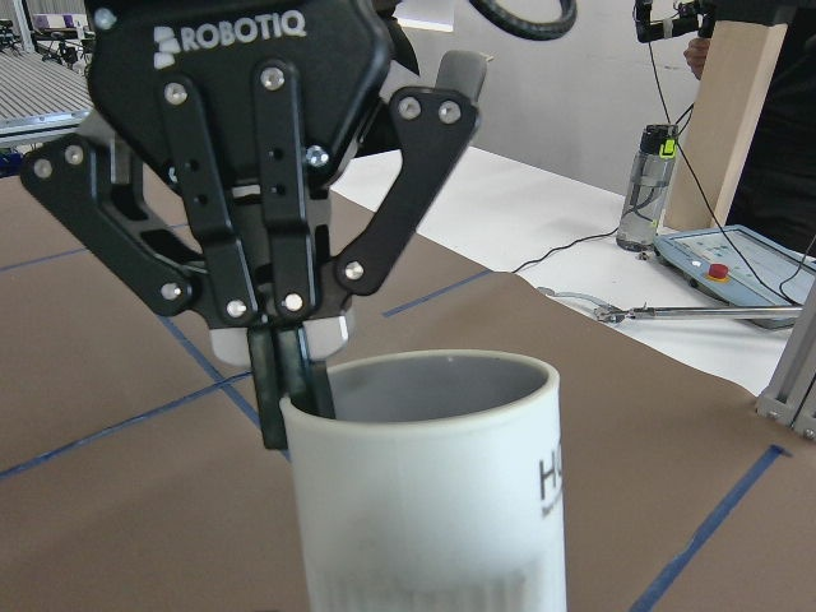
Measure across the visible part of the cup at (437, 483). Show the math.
Physical size ≈ 8.0 cm
Edge pixels: (295, 488), (561, 479)
Apparent size = √((561 − 295)² + (488 − 479)²) = 266 px
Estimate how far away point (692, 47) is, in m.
1.14
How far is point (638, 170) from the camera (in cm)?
107.3
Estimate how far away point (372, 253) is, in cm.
17.5
